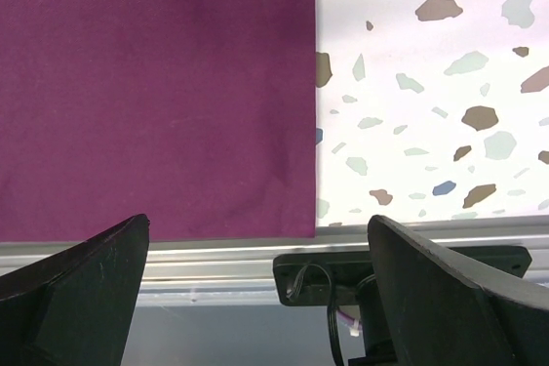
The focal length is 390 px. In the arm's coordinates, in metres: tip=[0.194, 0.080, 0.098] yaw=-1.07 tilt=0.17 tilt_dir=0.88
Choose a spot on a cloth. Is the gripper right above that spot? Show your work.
Cloth: pixel (129, 76)
Going straight down, the gripper lands at: (269, 103)
Offset right in the image ≈ -0.077 m
Offset up in the image ≈ 0.015 m
Image right, in the arm's axes = (cos(yaw), sin(yaw)) = (cos(-1.07), sin(-1.07)) = (0.480, -0.877)
Image up, in the arm's axes = (-sin(yaw), cos(yaw)) = (0.877, 0.480)
Move = offset right · image right + offset up · image up = -0.077 · (0.480, -0.877) + 0.015 · (0.877, 0.480) = (-0.024, 0.075) m
Goal = tip + move = (0.194, 0.080) + (-0.024, 0.075) = (0.170, 0.155) m
Length of the move = √((-0.024)² + 0.075²) = 0.079 m
Lined up (within 0.02 m)? 0.079 ≥ 0.02, so no
